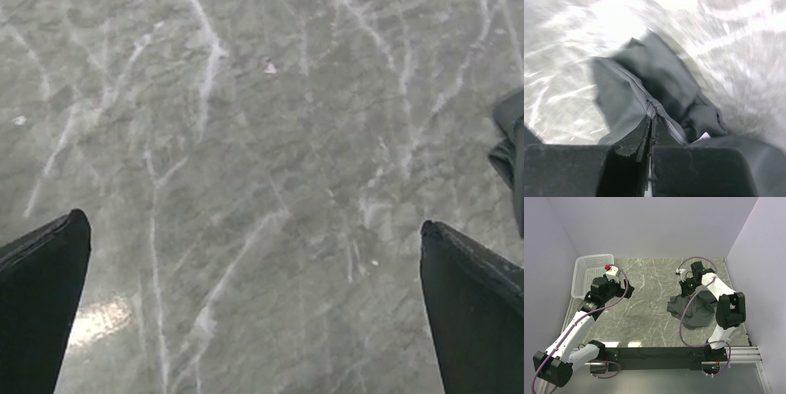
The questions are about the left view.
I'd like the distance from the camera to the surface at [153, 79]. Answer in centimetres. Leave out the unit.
40.9
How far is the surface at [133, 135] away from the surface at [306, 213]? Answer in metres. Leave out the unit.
0.128
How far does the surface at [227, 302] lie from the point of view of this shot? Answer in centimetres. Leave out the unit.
37.5
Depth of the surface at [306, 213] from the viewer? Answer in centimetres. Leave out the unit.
39.9
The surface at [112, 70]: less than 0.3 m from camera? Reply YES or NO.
NO
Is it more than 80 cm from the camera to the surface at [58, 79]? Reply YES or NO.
NO
